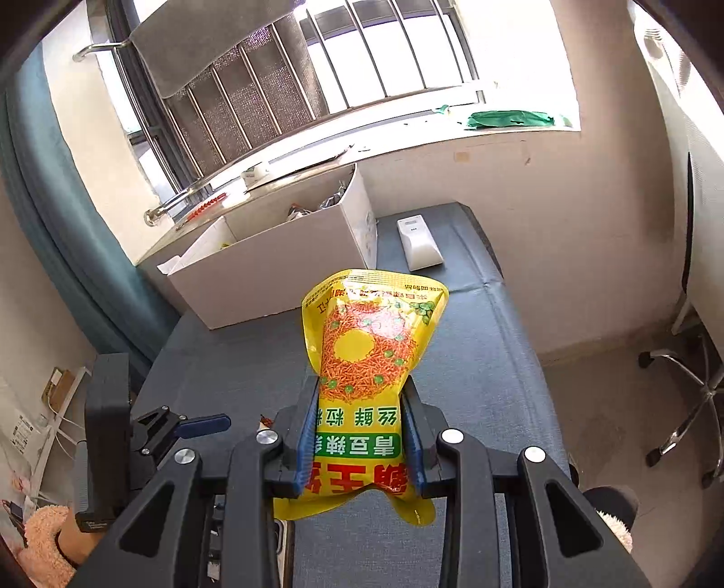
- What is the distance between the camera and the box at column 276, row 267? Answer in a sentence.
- The range from the camera to the box at column 276, row 267 is 332 mm.
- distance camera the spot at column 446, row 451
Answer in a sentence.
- The distance from the camera to the spot at column 446, row 451 is 72 mm.
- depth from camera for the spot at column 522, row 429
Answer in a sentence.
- The estimated depth of the spot at column 522, row 429 from the camera is 168 mm.
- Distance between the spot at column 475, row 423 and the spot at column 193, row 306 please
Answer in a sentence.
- The Euclidean distance from the spot at column 475, row 423 to the spot at column 193, row 306 measures 409 mm.
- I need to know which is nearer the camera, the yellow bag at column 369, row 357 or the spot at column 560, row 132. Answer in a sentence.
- Checking the yellow bag at column 369, row 357 against the spot at column 560, row 132, the one with less depth is the yellow bag at column 369, row 357.
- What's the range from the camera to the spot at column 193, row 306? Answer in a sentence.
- In this image, the depth of the spot at column 193, row 306 is roughly 383 mm.
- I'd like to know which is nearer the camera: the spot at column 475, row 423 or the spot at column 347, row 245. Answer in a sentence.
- Of the spot at column 347, row 245 and the spot at column 475, row 423, the one nearer the lens is the spot at column 475, row 423.
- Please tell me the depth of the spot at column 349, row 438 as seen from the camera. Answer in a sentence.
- From the viewpoint of this photo, the spot at column 349, row 438 is 90 mm away.
